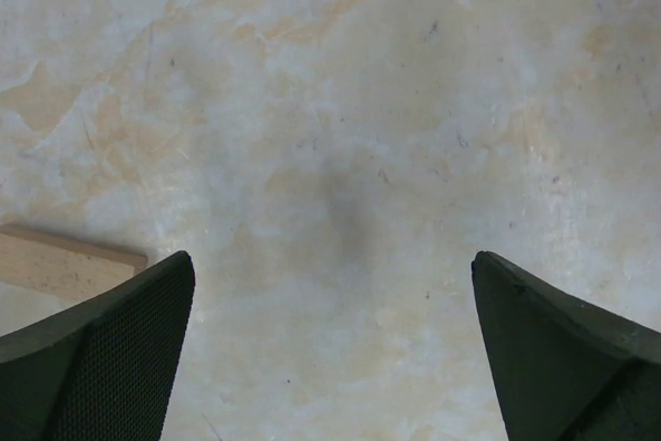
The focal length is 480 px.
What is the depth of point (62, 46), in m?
0.228
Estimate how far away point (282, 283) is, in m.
0.239
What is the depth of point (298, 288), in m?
0.239
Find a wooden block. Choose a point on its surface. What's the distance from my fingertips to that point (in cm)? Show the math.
Where the fingertips would meet: pixel (333, 265), depth ≈ 14.9 cm
Wooden block: pixel (51, 264), depth ≈ 22.8 cm
Ahead = object depth − fingertip depth = 22.8 − 14.9 = 7.9 cm
Right of the fingertips ≈ -13.4 cm
Down from the fingertips ≈ 1.0 cm
Straight-line distance = √(ahead² + right² + down²) = √(7.9² + (-13.4)² + 1.0²) = 15.6 cm
